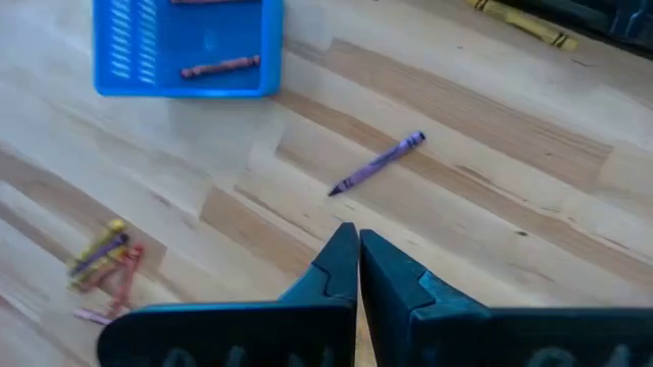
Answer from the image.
As the crow flies, the single purple crayon @ (378,162) to point (363,163) is 12 mm.
From the lens, the single purple crayon @ (378,162) is about 276 mm away.
The depth of point (134,285) is 348 mm.
The camera depth at point (96,65) is 267 mm.
In camera coordinates, point (363,163) has a depth of 279 mm.
